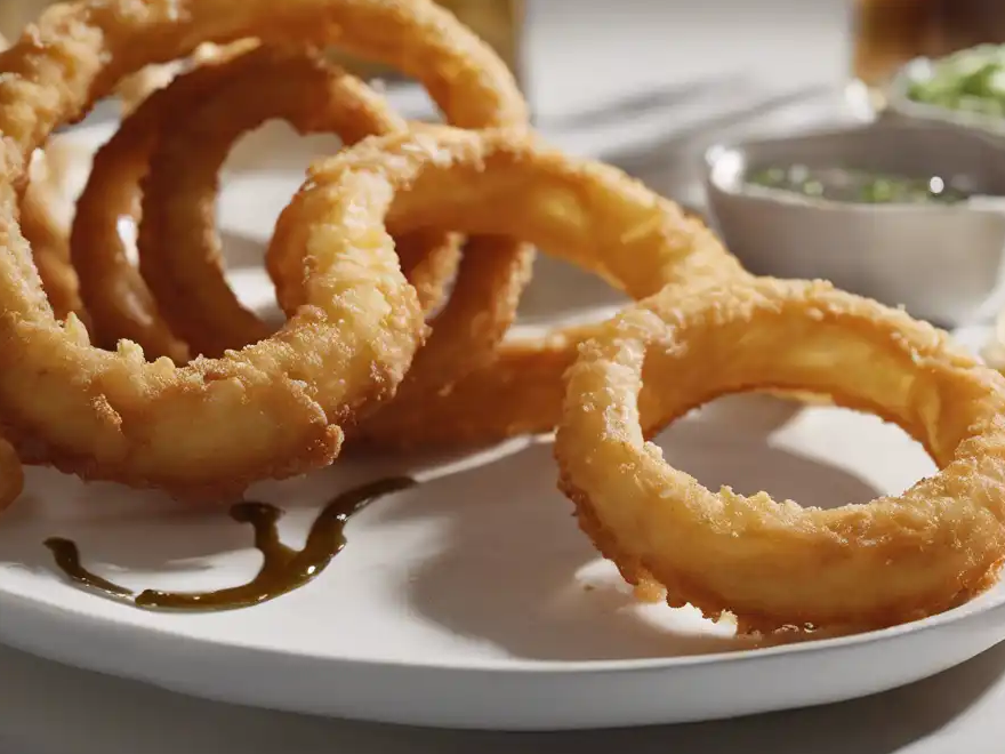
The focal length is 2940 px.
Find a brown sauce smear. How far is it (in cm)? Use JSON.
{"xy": [264, 538], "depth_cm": 59.0}
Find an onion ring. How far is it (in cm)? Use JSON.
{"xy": [793, 536], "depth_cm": 54.9}
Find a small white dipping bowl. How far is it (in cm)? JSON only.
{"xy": [885, 233], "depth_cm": 70.5}
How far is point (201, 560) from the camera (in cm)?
57.9
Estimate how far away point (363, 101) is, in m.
0.68
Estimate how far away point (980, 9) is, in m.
0.89
